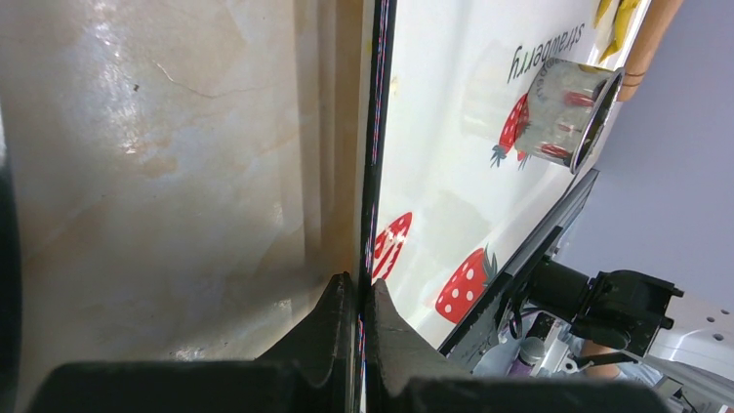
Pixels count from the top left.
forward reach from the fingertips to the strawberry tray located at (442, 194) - 5.7 cm
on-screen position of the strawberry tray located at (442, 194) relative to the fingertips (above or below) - Above
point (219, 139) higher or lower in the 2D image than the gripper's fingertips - Higher
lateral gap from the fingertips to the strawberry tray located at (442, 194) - Right 3.9 cm
